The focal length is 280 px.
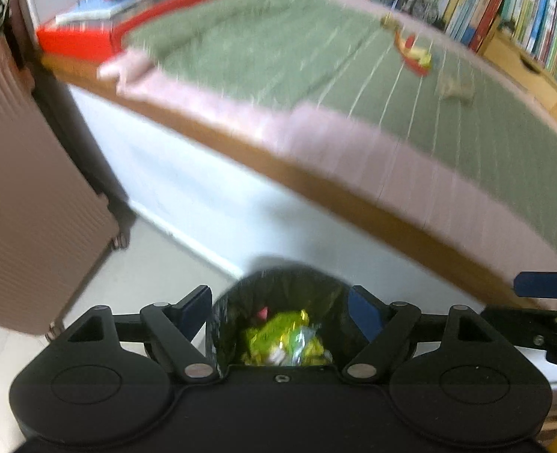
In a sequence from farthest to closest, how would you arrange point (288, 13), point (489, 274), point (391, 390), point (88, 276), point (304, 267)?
point (88, 276)
point (304, 267)
point (288, 13)
point (489, 274)
point (391, 390)

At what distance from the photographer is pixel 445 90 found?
11.19 inches

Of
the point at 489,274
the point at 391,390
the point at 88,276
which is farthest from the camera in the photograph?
the point at 88,276

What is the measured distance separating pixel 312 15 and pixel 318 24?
4.4 cm

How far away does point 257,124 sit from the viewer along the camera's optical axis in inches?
8.78

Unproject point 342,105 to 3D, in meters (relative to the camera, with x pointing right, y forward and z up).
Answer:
(0.062, 0.245, 0.116)

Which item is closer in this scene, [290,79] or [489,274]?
[489,274]

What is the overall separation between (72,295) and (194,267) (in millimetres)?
419

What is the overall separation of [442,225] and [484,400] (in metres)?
0.192

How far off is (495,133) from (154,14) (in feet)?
1.522

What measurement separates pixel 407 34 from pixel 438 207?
38.5cm

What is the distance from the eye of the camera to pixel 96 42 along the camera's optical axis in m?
0.228

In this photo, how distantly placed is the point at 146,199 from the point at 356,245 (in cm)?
56.9

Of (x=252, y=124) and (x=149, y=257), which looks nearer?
(x=252, y=124)

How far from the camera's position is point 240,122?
0.731ft

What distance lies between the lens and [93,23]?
0.768 ft

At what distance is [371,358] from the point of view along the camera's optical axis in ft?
0.209

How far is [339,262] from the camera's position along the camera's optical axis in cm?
40.1

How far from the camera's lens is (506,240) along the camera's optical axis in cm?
20.6

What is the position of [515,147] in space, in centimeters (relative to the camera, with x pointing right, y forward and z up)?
(33.3, 27.4, 11.0)

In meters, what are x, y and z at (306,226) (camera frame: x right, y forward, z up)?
(0.036, 0.357, 0.000)

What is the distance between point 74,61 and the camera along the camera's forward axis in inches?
10.69

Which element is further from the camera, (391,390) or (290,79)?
(290,79)
